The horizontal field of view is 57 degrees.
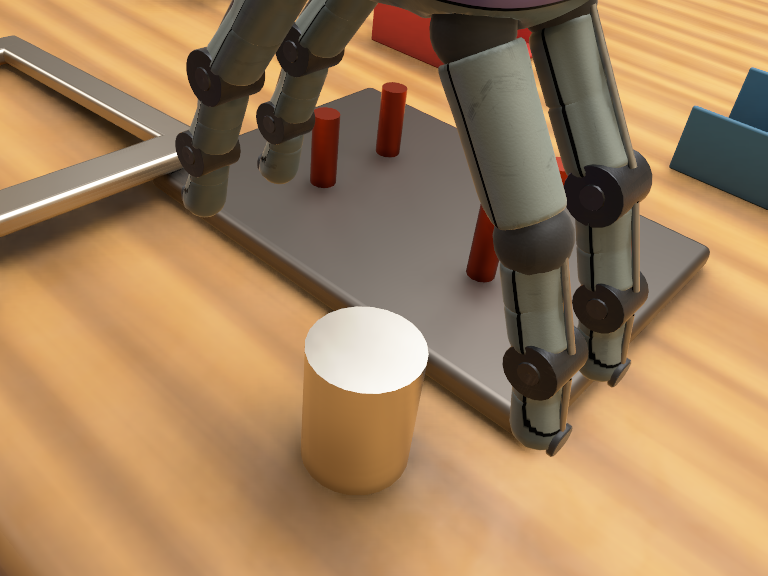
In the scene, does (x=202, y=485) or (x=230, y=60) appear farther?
(x=202, y=485)

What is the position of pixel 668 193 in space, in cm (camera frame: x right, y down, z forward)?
(19.9, -6.6, 49.9)

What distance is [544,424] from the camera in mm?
189

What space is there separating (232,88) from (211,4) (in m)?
0.542

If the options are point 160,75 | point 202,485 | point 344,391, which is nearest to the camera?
point 344,391

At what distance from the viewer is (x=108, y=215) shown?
41.3 centimetres

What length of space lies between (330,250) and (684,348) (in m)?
0.193

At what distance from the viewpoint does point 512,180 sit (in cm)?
15.8

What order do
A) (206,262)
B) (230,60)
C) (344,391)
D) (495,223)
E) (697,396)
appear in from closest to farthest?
(495,223)
(230,60)
(344,391)
(697,396)
(206,262)

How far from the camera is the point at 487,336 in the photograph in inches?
13.49

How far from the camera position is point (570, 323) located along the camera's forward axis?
0.571 feet

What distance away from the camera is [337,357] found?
258 mm

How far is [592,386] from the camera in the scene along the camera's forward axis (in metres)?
0.345

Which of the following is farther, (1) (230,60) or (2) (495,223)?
(1) (230,60)

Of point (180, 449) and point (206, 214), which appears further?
point (180, 449)

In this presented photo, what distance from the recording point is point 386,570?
0.261 meters

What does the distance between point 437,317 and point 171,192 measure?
18.5 cm

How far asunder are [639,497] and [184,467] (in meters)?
0.188

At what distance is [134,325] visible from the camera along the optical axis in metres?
0.346

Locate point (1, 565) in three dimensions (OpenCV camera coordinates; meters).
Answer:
(-0.137, 0.100, 0.256)

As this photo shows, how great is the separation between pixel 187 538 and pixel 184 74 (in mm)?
414

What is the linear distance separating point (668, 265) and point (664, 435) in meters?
0.117

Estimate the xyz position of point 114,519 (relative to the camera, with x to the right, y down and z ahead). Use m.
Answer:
(-0.101, 0.086, 0.266)
